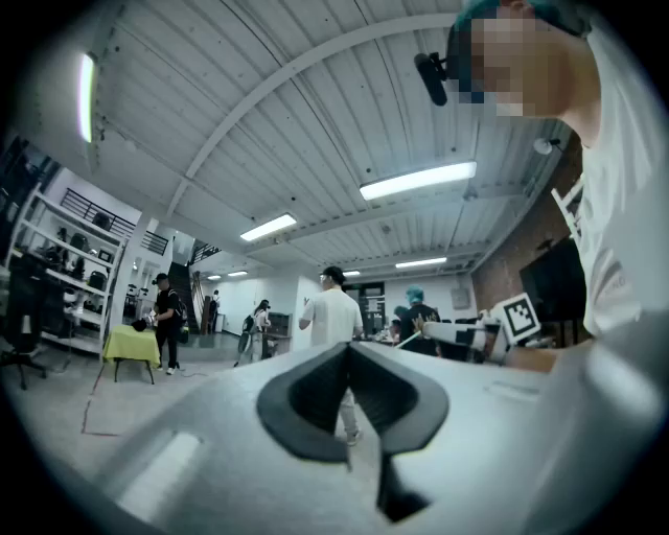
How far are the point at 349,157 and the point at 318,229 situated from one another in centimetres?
146.3

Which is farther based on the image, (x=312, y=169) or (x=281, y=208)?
(x=281, y=208)

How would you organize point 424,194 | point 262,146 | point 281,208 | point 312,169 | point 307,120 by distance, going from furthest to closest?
point 281,208, point 424,194, point 312,169, point 262,146, point 307,120

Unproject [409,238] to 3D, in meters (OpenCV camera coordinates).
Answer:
(1.569, -0.637, 3.421)

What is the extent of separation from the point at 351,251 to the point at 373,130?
2.993 meters

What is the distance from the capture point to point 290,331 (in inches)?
153.36

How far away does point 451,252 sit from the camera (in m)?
3.579

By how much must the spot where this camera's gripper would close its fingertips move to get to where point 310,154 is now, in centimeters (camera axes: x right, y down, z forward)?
(-35.2, -135.6, 147.4)

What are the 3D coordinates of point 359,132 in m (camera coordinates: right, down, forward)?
(0.189, -1.389, 1.333)

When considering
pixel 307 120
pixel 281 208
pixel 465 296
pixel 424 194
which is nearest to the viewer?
pixel 307 120

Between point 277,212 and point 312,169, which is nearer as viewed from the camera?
point 312,169

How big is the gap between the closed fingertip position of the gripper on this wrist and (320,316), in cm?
132.5

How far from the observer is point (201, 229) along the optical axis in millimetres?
2876

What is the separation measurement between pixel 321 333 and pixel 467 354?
1.252m

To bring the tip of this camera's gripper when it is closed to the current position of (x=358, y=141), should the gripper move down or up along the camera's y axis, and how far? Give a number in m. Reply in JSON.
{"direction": "up", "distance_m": 1.409}

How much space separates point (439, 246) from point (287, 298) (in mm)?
4372

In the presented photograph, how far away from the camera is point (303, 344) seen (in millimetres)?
4154

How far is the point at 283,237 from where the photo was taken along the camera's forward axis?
3225mm

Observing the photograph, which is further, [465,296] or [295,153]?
[465,296]

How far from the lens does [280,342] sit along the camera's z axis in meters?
3.703

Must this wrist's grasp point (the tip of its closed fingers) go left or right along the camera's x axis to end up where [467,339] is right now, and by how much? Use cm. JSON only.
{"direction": "right", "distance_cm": 20.3}

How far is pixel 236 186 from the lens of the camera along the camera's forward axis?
1951 mm

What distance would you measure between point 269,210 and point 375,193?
6.146 ft

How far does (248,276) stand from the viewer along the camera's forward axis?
5.330 metres

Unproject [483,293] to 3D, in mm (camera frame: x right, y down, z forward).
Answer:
(4353, 815, 3816)

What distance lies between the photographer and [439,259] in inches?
134.36

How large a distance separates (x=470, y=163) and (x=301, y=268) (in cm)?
437.8
